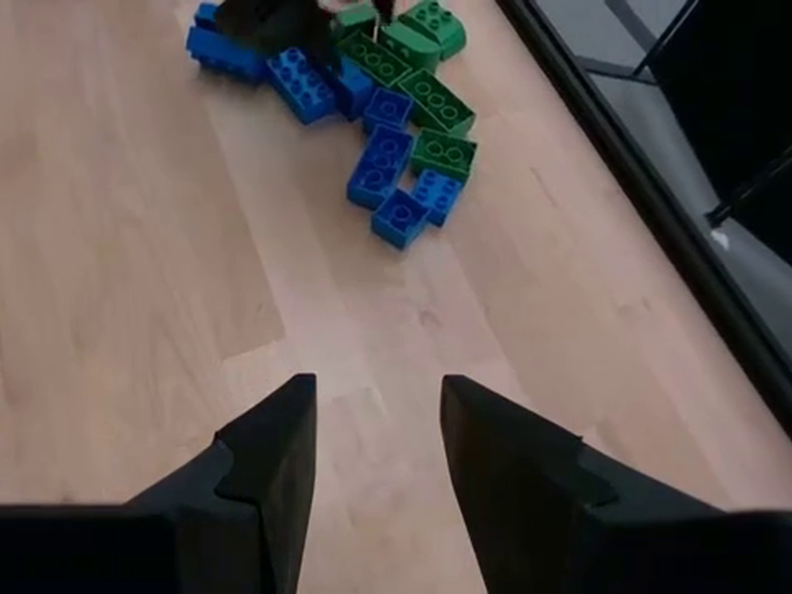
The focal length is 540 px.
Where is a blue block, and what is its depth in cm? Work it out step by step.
Location: (296, 81)
Opposite edges: (283, 98), (317, 72)
Size in the image = sqrt((317 - 283)^2 + (98 - 72)^2) = 43 px
Actual size ≈ 3.7 cm
Depth = focal length * actual size / size in the image = 540 * 3.7 / 43 = 46.5 cm
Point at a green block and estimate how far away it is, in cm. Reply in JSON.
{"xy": [443, 114], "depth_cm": 43.1}
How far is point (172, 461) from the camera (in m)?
0.34
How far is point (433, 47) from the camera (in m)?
0.45
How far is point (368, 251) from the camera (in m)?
0.41
